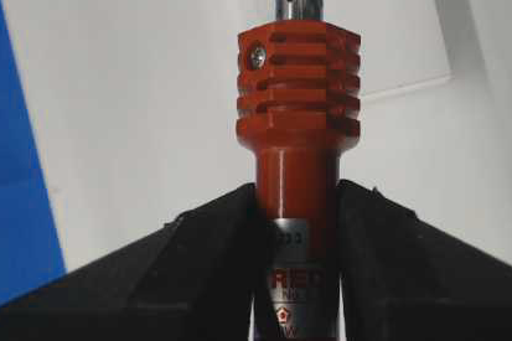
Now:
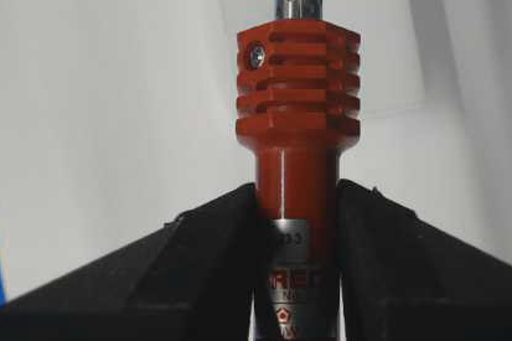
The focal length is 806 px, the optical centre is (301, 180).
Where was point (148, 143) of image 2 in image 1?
[191, 126]
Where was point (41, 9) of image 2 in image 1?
[92, 8]
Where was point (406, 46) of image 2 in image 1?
[427, 23]
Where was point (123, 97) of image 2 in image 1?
[167, 85]
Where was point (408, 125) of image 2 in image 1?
[434, 101]
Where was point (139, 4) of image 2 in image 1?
out of view
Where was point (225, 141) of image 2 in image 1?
hidden
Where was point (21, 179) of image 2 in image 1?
[77, 163]
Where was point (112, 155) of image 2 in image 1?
[158, 139]
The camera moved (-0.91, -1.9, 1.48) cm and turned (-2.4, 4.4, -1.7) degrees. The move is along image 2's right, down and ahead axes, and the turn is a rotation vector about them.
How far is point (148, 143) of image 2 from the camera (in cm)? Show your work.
Match in image 1: (191, 126)
Lens distortion: small
Without the rotation = (191, 126) rotated by (2.4, -4.4, 1.7) degrees = (129, 87)
Shift in y = 87 − 143 = -56 px
Pixels from centre = 87 − 180 = -93 px
Depth = (focal length × move down − pixels from centre × move ahead) / shift = (806 × (-1.9) − (-93) × 1.48) / (-56) = (-1531.4 − (-137.64)) / (-56) = -1393.76 / (-56) = 24.9 cm
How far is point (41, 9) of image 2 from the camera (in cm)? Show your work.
Match in image 1: (92, 8)
Lens distortion: small
Without the rotation = (92, 8) rotated by (2.4, -4.4, 1.7) degrees = (28, -39)
Shift in y = -39 − 9 = -48 px
Pixels from centre = -39 − 180 = -219 px
Depth = (focal length × move down − pixels from centre × move ahead) / shift = (806 × (-1.9) − (-219) × 1.48) / (-48) = (-1531.4 − (-324.12)) / (-48) = -1207.28 / (-48) = 25.2 cm
